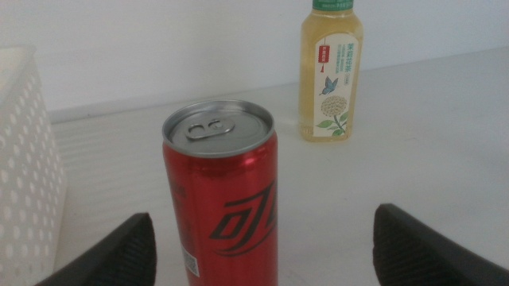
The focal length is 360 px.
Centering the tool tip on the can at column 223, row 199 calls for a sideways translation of 1.8 centimetres left.
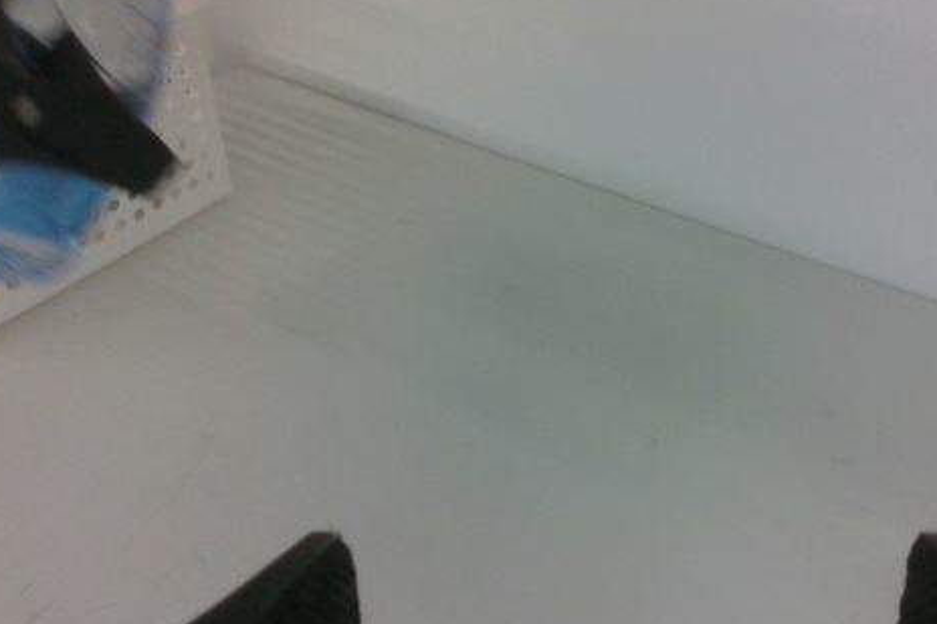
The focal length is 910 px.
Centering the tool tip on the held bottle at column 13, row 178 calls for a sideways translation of 20.9 centimetres left.
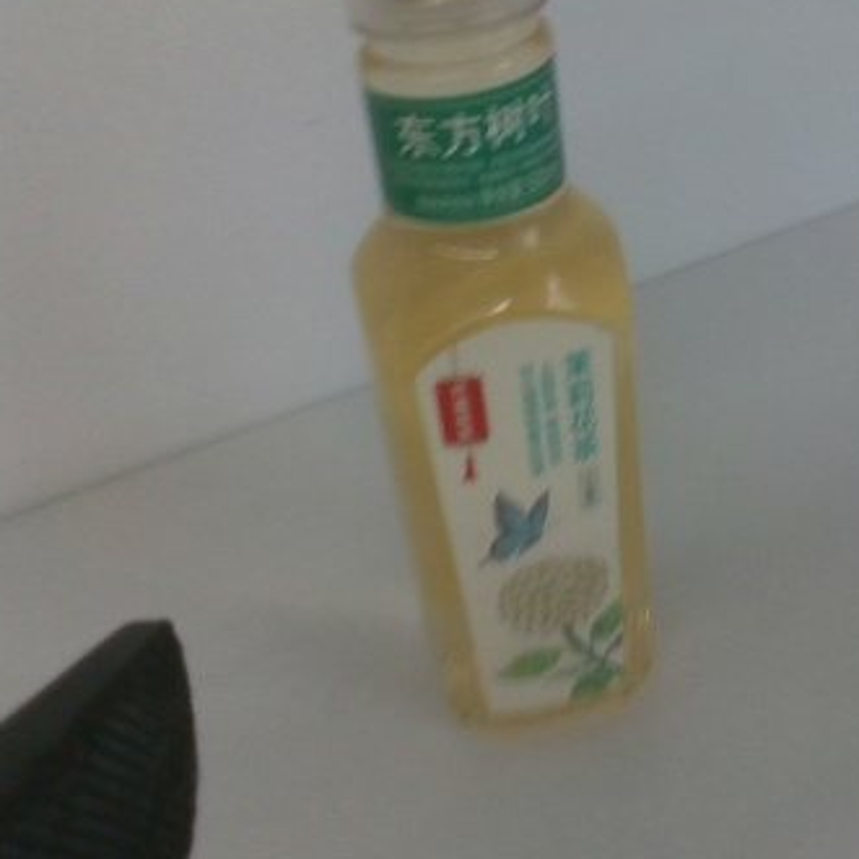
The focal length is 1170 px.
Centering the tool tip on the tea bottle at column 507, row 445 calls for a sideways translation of 0.6 centimetres left.
